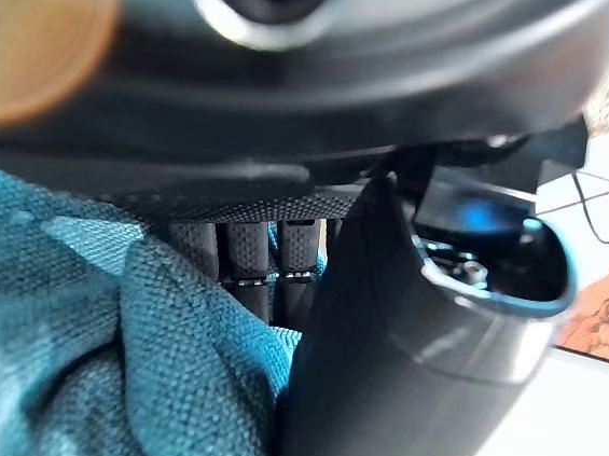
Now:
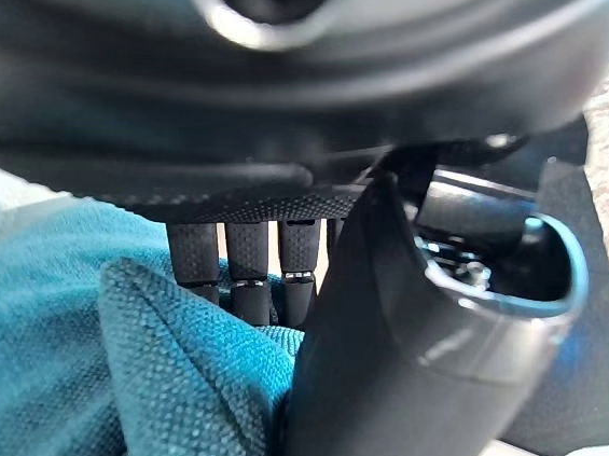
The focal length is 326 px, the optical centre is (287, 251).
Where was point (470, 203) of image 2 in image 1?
moved
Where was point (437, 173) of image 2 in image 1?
moved
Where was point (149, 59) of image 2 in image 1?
on the gripper
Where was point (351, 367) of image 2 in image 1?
on the gripper
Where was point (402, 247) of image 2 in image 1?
on the gripper
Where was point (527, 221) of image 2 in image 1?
on the gripper
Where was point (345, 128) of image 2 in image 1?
on the gripper
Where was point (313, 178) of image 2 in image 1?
on the gripper
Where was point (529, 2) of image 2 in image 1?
on the gripper
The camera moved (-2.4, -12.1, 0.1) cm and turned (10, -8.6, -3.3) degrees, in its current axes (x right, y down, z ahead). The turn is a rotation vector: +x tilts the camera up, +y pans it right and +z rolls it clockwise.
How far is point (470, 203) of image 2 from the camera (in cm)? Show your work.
Same point in image 1: it moved, so can't triangulate
Depth by eye: about 6.3 cm
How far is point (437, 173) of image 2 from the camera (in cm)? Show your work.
Same point in image 1: it moved, so can't triangulate
Depth by eye: about 6.2 cm
